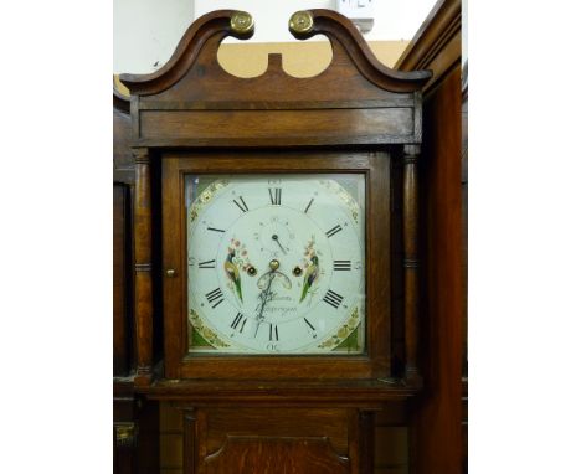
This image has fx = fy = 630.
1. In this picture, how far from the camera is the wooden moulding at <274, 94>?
Approximately 105.5cm
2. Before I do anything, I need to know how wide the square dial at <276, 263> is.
Approximately 32.6cm
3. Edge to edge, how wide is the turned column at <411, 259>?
Approximately 2.5cm
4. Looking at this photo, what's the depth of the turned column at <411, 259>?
Approximately 105.2cm
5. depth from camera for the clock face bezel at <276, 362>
Approximately 108.1cm
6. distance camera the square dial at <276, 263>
Approximately 109.0cm
